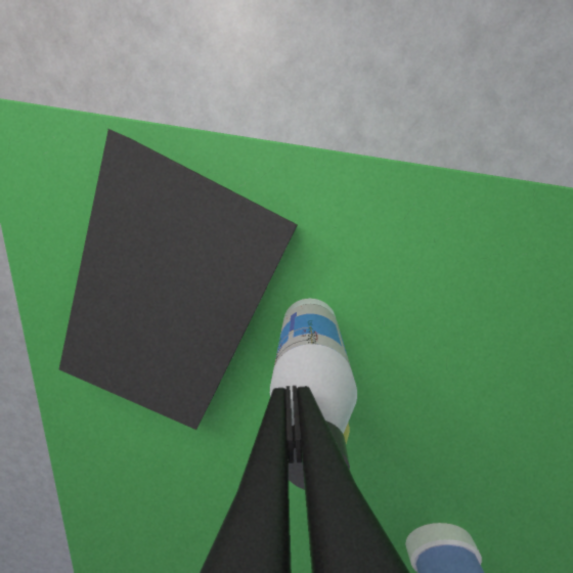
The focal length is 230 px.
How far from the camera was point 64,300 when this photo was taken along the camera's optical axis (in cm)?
26.1

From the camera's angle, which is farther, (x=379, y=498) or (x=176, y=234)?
(x=379, y=498)

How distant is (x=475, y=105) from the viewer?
2.452ft

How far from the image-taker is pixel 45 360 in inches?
11.37

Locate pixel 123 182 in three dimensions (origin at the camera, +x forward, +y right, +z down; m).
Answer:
(0.194, -0.136, -0.087)

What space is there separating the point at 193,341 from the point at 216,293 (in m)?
0.059

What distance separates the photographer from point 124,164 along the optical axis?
0.623ft

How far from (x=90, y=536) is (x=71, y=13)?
1405mm

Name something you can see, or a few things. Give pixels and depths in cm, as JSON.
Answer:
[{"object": "bottle", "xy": [315, 368], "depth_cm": 13.5}, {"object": "box", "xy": [167, 281], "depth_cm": 21.8}]

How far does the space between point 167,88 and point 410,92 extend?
811mm

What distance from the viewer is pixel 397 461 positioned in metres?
0.294

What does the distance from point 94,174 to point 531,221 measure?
15.61 inches

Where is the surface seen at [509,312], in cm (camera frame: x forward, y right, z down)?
(22.7, 21.7, 2.5)

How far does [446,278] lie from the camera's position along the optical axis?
0.223m

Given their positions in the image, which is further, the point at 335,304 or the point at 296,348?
the point at 335,304

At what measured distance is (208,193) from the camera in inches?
7.55

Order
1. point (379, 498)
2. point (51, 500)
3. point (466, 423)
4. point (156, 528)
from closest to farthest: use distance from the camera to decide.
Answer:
point (466, 423), point (379, 498), point (156, 528), point (51, 500)

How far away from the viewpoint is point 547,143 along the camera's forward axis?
762 mm
